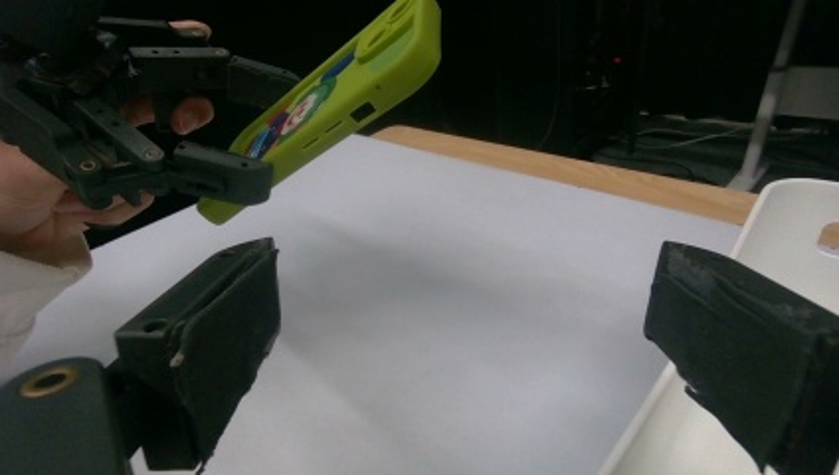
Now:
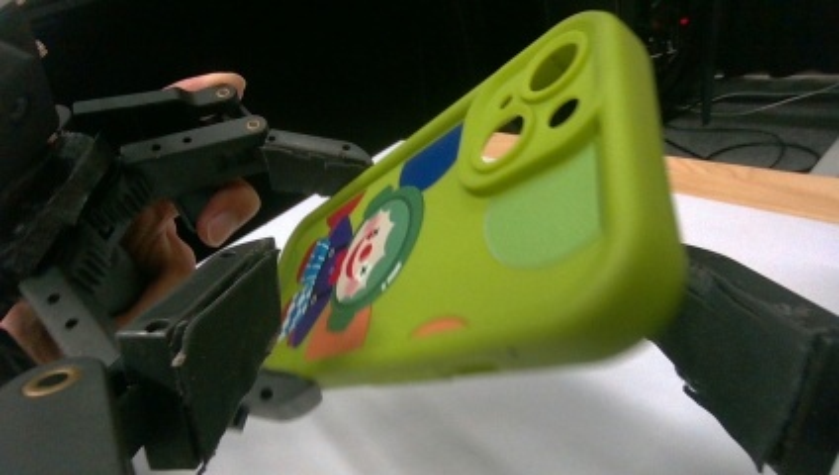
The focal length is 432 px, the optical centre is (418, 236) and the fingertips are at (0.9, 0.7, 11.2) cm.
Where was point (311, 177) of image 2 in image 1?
[258, 89]
